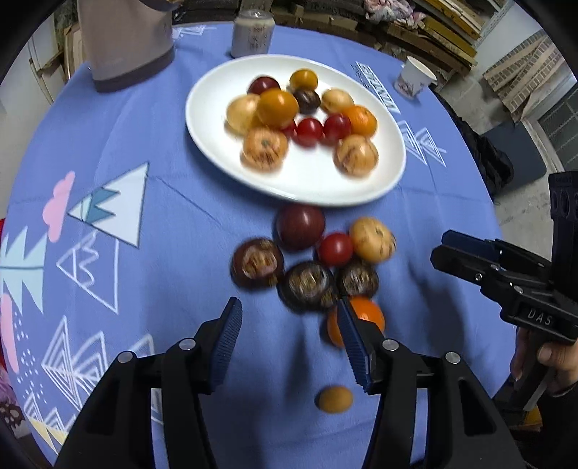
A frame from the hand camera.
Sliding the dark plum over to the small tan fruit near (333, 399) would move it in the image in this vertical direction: down.
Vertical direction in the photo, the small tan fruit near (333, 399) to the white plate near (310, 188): up.
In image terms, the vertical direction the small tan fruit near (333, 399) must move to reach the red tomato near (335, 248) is up.
